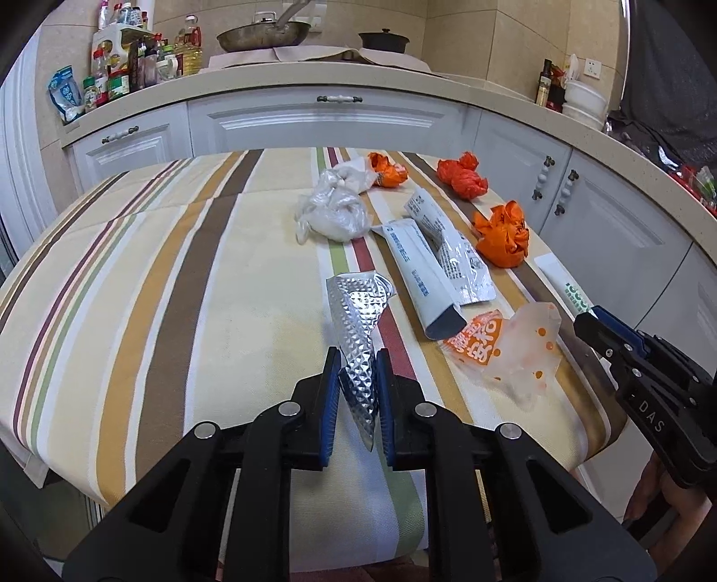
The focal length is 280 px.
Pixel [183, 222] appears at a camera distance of 0.241 m.
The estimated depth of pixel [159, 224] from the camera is 0.236 m.
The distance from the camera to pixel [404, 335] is 0.166 m.
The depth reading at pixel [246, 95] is 0.506 m.
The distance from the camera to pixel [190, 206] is 0.267 m.
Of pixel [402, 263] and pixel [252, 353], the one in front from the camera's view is pixel [252, 353].
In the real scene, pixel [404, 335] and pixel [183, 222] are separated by 0.245 m, point to point.
